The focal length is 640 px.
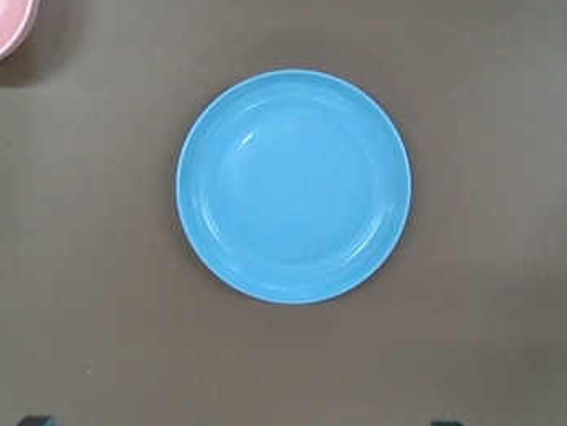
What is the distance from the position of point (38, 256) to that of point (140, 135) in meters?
0.14

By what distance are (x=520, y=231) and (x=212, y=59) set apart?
0.31 meters

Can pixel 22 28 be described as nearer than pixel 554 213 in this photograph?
Yes

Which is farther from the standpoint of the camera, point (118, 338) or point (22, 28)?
point (118, 338)

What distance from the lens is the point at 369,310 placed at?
0.57m

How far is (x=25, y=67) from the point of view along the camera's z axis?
553 mm

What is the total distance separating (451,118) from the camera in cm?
55.3

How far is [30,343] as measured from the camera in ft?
1.90

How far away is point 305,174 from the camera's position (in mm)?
557

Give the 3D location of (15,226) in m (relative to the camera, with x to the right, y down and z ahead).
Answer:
(-0.240, 0.012, 0.568)

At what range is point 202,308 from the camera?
57.5cm

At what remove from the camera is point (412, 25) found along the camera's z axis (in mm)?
545

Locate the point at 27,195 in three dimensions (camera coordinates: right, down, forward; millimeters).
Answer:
(-228, -15, 565)

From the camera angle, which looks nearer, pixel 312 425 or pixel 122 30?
pixel 122 30

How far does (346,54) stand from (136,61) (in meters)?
0.18

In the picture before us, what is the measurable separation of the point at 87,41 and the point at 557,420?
0.54m

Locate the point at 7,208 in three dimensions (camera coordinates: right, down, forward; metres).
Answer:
(-0.246, -0.004, 0.567)

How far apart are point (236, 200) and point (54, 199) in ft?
0.53

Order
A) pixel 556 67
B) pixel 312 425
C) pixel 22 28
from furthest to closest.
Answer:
pixel 312 425 → pixel 556 67 → pixel 22 28

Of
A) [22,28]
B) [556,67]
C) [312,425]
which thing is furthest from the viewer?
[312,425]

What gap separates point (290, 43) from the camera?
1.799 ft

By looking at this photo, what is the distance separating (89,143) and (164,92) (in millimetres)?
81

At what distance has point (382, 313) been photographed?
1.880 ft
